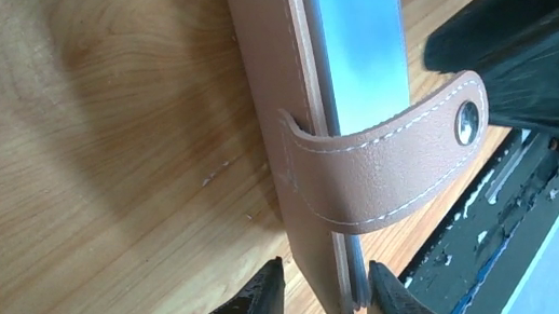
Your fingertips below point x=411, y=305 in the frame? No.
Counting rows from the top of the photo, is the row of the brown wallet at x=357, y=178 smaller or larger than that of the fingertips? Smaller.
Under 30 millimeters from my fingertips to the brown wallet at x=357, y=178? No.
